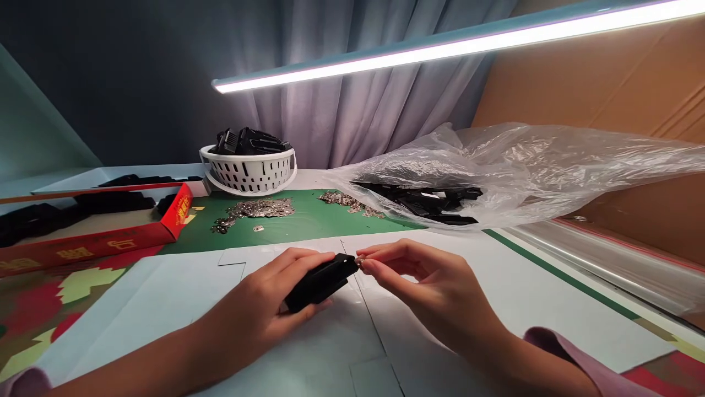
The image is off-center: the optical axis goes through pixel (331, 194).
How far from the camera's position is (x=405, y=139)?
0.526 metres

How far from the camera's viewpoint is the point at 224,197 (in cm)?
36.8

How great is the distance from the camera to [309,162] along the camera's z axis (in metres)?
0.584

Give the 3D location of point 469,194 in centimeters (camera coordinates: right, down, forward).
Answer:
(25.0, 0.0, 31.1)

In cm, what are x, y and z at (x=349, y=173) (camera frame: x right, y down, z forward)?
(4.0, -6.5, 39.0)

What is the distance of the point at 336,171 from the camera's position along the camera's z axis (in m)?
0.396

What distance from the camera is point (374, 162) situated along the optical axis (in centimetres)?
38.1

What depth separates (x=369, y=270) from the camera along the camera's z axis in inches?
5.13

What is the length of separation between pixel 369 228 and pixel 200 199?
34.7 centimetres

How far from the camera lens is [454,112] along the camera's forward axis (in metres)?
0.500

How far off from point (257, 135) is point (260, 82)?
0.340ft

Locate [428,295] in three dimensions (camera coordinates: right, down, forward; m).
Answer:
(0.060, 0.083, 0.107)

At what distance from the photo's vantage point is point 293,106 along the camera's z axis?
40.8 cm

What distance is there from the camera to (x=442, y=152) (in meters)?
0.333

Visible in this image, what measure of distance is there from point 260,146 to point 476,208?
1.370 feet

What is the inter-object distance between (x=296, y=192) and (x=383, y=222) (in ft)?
0.686

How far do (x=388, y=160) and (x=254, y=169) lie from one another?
10.53 inches

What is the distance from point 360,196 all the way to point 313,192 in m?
0.117
